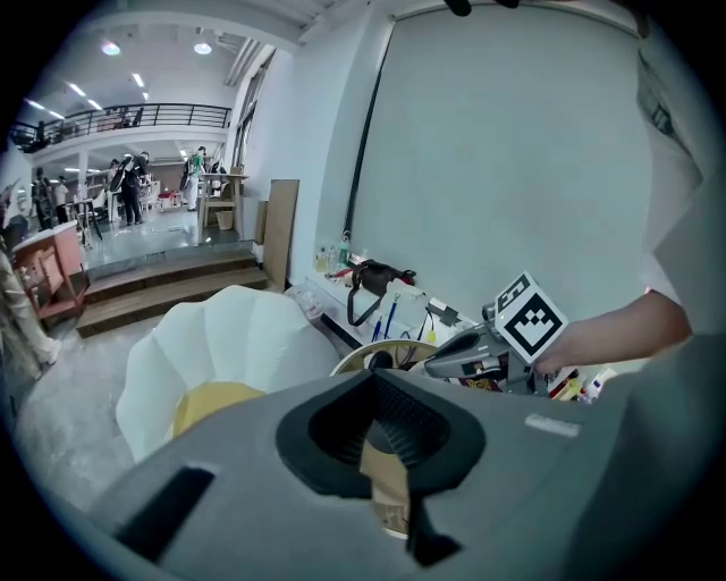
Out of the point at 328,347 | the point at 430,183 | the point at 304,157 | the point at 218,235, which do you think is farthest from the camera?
the point at 218,235

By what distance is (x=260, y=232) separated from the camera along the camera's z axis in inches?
66.33

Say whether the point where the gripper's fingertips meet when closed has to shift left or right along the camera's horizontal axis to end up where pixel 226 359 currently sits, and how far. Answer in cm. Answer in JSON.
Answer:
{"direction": "left", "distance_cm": 57.8}

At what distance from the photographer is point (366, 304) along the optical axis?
964 millimetres

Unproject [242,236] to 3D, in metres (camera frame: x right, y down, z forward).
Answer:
(-1.479, -0.610, 1.716)

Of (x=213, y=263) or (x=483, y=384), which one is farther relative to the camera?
(x=213, y=263)

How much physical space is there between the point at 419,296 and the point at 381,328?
26.9 centimetres

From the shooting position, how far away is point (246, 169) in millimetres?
2006

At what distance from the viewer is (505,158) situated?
530mm

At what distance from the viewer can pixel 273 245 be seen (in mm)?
1521

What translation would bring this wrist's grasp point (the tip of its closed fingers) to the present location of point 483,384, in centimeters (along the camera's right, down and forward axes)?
(35.5, 24.8, 32.7)

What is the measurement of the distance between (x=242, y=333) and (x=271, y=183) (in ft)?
5.145

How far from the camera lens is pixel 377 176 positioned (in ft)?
3.286

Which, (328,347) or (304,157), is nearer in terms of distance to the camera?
(328,347)

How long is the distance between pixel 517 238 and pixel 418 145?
2.351 feet

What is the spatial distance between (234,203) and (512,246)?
2414 millimetres

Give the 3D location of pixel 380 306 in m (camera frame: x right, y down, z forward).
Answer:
(0.068, 0.098, 0.896)

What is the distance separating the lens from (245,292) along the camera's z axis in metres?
0.633

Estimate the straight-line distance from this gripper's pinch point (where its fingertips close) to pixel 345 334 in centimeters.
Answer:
108.4

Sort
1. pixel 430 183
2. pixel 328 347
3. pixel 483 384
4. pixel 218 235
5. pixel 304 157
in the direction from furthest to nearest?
pixel 218 235
pixel 304 157
pixel 430 183
pixel 328 347
pixel 483 384

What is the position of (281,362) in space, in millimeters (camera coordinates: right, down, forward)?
(-309, 268, 552)

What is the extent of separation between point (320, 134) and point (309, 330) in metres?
1.214

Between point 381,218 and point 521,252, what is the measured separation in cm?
80.0

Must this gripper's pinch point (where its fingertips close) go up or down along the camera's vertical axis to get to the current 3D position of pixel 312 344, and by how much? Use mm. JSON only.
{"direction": "down", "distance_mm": 147}

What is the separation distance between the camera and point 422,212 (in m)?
0.875

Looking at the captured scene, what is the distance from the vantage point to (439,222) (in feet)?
2.713

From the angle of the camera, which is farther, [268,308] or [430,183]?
[430,183]
